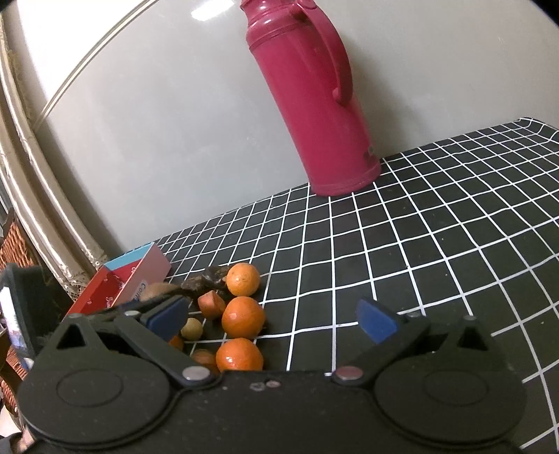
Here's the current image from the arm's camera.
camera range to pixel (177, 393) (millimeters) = 48
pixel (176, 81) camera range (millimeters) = 447
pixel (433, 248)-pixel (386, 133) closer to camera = pixel (433, 248)
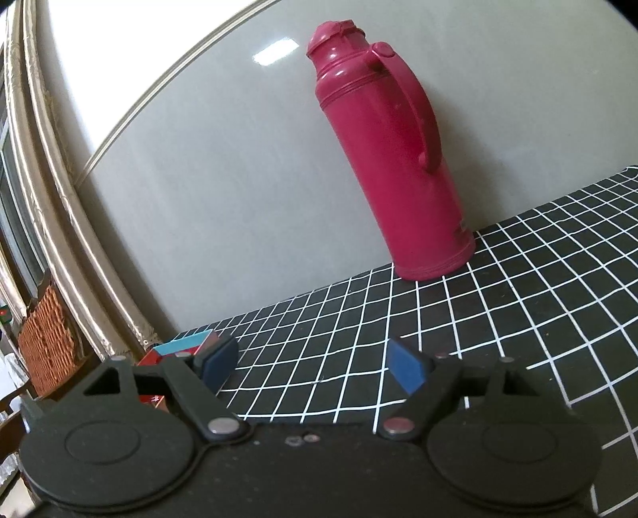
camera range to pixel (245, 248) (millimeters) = 592
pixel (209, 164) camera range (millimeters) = 537
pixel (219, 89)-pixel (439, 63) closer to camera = pixel (439, 63)
